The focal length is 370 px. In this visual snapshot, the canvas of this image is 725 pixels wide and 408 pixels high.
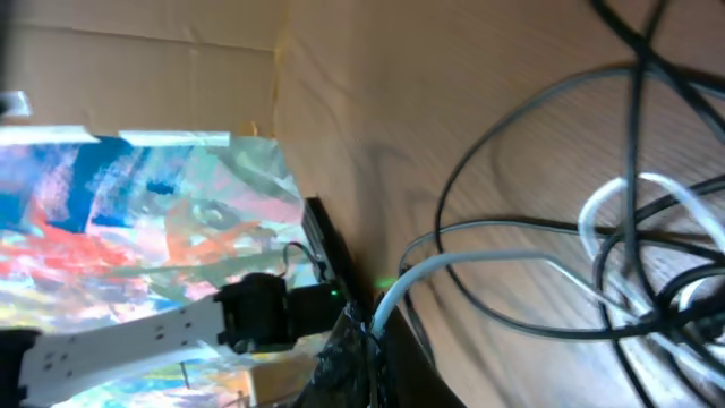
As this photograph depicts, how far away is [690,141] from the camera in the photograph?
0.525 feet

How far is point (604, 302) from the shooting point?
19.8 centimetres

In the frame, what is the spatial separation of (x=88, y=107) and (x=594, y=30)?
34.86 inches

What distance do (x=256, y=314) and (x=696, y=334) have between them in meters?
0.38

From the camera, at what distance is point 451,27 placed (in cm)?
29.8

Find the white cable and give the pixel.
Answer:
(497, 256)

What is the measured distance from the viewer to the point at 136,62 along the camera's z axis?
73.3cm

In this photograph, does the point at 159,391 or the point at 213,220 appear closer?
the point at 213,220

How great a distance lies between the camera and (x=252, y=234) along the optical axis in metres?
1.12

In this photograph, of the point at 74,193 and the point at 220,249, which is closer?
the point at 74,193

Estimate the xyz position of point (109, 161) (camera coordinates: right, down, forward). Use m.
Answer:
(-0.569, -0.092, 0.832)

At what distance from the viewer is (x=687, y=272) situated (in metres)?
0.16

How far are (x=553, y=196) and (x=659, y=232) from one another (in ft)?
0.19

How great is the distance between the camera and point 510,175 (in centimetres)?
25.2

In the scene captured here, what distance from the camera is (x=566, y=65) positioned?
8.26 inches

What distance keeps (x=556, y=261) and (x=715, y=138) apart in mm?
98

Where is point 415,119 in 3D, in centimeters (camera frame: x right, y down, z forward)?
(5.4, -7.9, 35.3)

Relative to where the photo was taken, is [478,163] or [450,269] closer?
[478,163]
